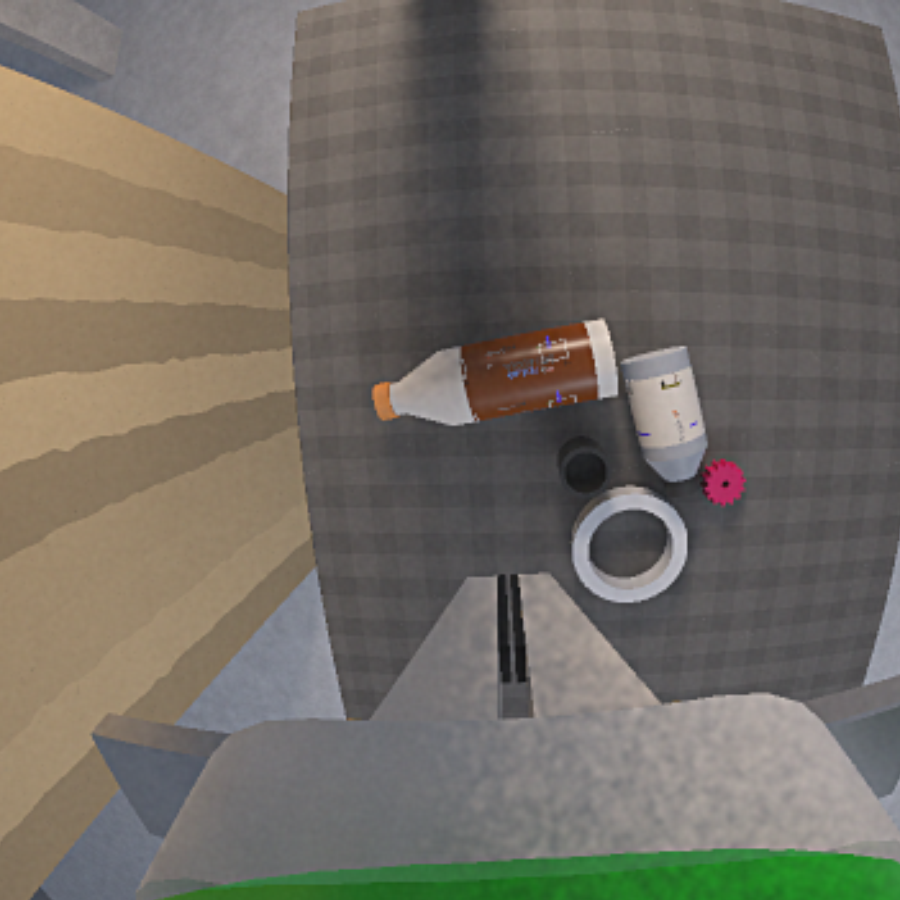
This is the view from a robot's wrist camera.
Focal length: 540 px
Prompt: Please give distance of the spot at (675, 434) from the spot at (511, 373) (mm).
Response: 134

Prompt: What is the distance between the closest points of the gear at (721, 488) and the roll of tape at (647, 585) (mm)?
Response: 30

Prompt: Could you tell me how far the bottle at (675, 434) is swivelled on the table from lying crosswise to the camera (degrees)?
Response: 73

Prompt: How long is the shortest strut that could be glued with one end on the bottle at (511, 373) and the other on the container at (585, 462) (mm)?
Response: 33

